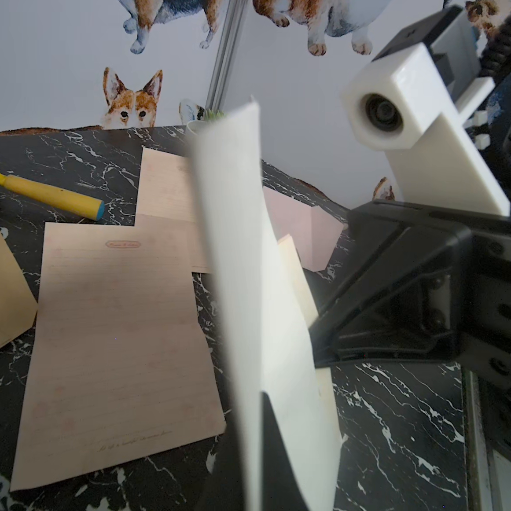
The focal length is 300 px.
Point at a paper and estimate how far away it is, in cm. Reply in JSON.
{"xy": [120, 390], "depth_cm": 23.3}
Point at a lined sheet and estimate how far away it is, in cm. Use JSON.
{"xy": [164, 197], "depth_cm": 43.1}
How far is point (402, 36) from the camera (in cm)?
11.6
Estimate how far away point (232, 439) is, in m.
0.07
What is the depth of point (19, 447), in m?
0.19
